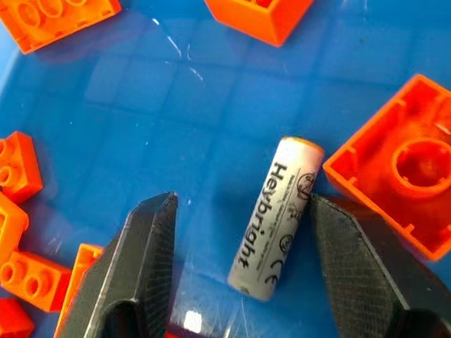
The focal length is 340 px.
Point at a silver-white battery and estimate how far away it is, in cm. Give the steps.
Location: (275, 218)
Edge pixels: (247, 294), (304, 139)
Apparent size = √((304 − 247)² + (294 − 139)²) = 165 px
Actual size ≈ 4.9 cm
Distance = focal length × actual size / apparent size = 340 × 4.9 / 165 = 10.1 cm
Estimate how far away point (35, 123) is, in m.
0.17
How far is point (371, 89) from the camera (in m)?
0.11
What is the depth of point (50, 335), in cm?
13.5
